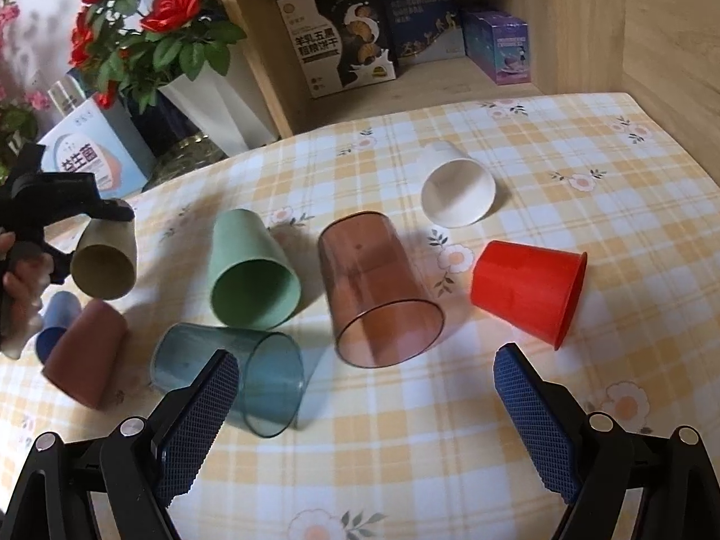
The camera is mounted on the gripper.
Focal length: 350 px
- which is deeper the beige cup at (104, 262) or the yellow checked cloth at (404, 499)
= beige cup
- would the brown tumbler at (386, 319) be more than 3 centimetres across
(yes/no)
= Yes.
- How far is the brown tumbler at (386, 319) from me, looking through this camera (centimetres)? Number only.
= 21.3
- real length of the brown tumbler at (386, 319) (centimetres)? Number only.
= 10.8
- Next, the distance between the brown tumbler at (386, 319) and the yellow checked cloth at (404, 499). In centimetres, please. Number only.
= 11.4
